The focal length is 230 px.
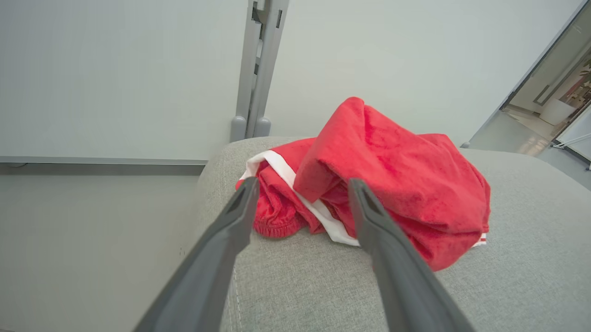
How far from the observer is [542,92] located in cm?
327.9

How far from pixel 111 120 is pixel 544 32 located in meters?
1.335

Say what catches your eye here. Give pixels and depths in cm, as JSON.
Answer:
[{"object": "clothing", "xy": [393, 184], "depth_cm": 17.8}, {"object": "seat", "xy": [314, 286], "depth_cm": 19.9}]

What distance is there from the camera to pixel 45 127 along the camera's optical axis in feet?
1.604

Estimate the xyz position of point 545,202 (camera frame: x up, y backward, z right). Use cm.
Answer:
(-7.4, -42.0, 49.2)

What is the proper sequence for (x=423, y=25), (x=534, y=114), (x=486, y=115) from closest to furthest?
(x=423, y=25) < (x=486, y=115) < (x=534, y=114)

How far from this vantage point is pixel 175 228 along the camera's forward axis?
22.17 inches

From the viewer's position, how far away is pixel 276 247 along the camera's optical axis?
22.4cm

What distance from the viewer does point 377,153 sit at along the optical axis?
20.3 cm

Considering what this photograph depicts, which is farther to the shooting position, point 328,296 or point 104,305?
point 104,305

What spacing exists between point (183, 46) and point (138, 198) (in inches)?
15.96

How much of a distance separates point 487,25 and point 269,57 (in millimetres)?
654

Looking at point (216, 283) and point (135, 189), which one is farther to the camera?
point (135, 189)

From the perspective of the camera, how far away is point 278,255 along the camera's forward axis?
8.64 inches

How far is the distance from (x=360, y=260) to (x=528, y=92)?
4903mm

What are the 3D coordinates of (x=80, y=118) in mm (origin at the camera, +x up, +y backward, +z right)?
(107, -500, -491)

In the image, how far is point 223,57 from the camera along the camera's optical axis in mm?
512

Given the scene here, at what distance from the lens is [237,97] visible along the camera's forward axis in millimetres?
583
